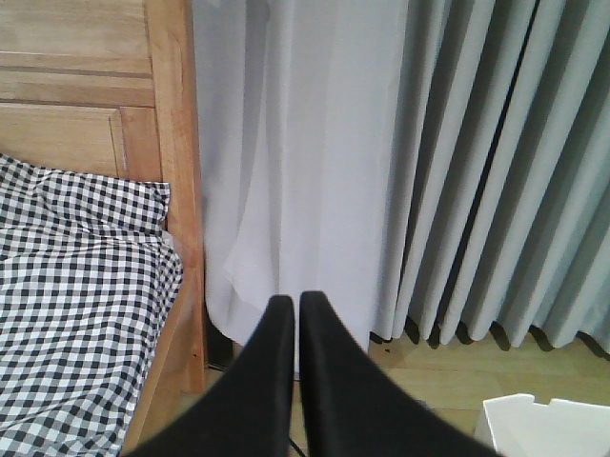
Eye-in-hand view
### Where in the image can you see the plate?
I don't see a plate.

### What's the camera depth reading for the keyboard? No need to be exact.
I'd need a view that shows the keyboard, and this one doesn't.

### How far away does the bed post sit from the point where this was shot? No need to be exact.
885mm

